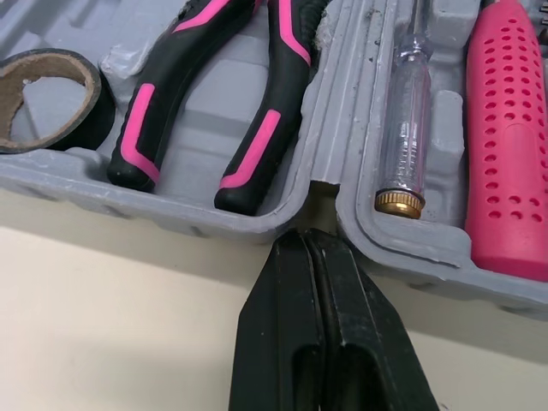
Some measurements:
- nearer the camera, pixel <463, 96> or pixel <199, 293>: pixel <199, 293>
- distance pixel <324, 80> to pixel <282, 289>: 6.8 cm
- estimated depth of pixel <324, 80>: 10.4 cm
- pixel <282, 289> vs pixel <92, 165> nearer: pixel <282, 289>
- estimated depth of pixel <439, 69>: 12.0 cm
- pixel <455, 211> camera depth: 10.2 cm
